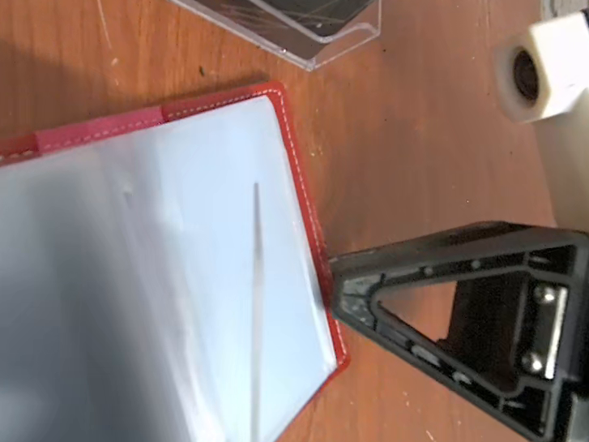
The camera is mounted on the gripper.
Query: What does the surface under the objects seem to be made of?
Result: It seems to be made of wood, or something with a wood-grain finish.
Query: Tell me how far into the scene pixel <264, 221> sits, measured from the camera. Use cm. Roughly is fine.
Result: 17 cm
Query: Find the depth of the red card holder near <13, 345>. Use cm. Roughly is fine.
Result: 10 cm
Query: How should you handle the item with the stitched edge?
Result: Grip it gently by its edge so the clear plastic sheet doesn't get creased or scratched.
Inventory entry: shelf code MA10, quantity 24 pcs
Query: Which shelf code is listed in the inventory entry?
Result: Shelf code MA10
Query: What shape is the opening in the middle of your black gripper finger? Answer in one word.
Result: Triangular
